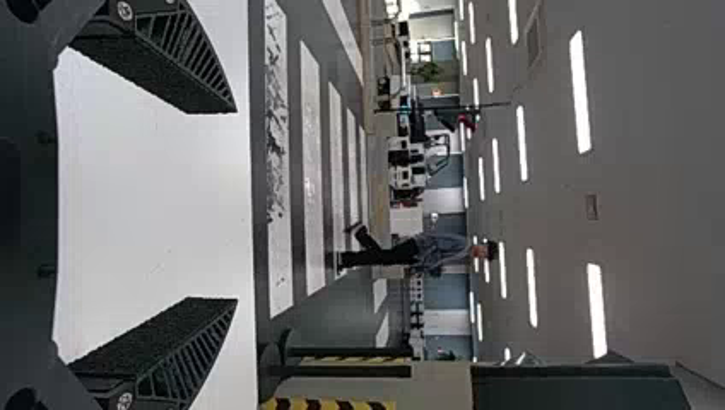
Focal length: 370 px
**need distance point [636, 79] to point [130, 110]
Give it in m. Just the number.**
3.55

**Compute the depth of point [404, 226] in camera coordinates. Give it in m. Just the number.**
8.90

**what is distance of point [464, 311] to the camera
Give it in m. Just the number.**
13.49

**What distance separates point [421, 308] from the camera in m? Just the number.**
13.85

**Looking at this photo, what's the depth of point [130, 110] in m? Just the number.**
0.36

**Find the distance between point [624, 192] and the camera. Give it in m. Just the number.**
3.13

**how far away is point [282, 94] from the camera in this shot
Give it in m. Just the number.**
2.79

**What distance separates point [636, 79] from the camera in m? Just the number.**
2.88

